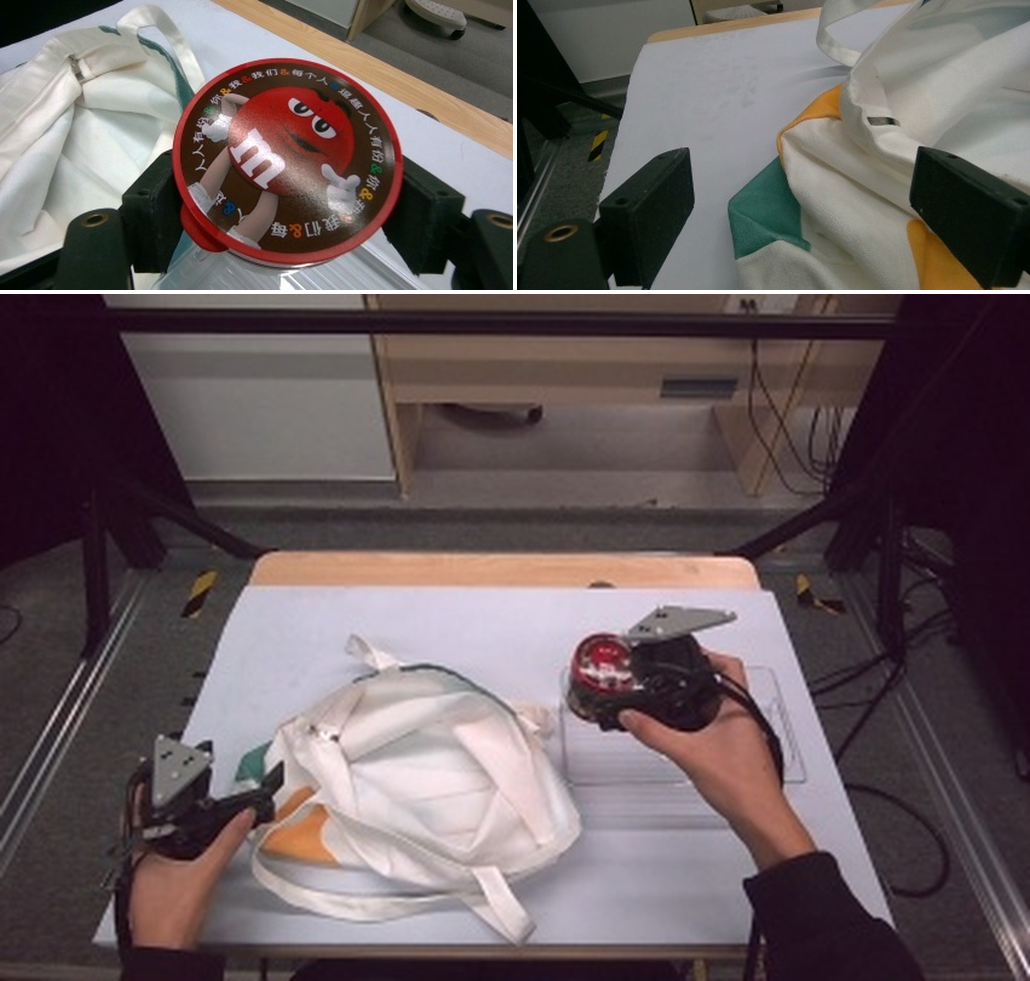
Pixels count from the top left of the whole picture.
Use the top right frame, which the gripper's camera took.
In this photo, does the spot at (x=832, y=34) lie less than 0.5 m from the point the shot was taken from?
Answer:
Yes
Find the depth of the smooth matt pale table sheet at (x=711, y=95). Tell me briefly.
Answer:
0.269 m, roughly.
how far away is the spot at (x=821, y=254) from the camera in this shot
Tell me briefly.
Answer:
The spot at (x=821, y=254) sits about 0.140 m away.
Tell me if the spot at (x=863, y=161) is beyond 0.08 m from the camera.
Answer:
Yes
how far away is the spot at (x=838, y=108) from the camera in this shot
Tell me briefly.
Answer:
About 0.176 m.
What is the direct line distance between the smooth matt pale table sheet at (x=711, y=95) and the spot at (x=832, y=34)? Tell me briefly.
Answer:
Best guess: 0.192 m.
